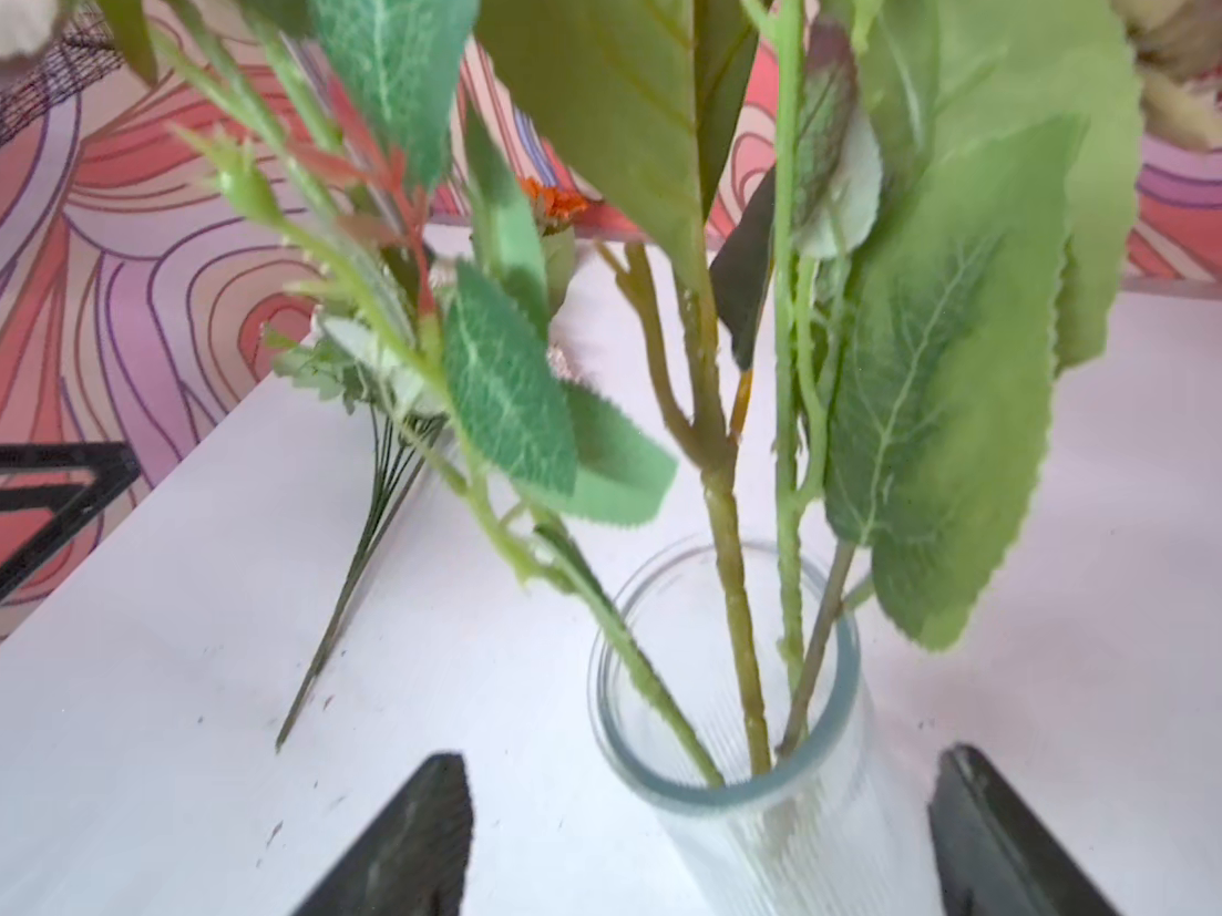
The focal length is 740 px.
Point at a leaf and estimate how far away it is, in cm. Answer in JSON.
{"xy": [946, 369], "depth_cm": 12.7}
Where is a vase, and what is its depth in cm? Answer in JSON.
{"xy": [805, 853], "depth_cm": 18.5}
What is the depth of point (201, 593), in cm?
52.3
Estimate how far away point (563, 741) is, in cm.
38.3
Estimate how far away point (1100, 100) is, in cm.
10.3
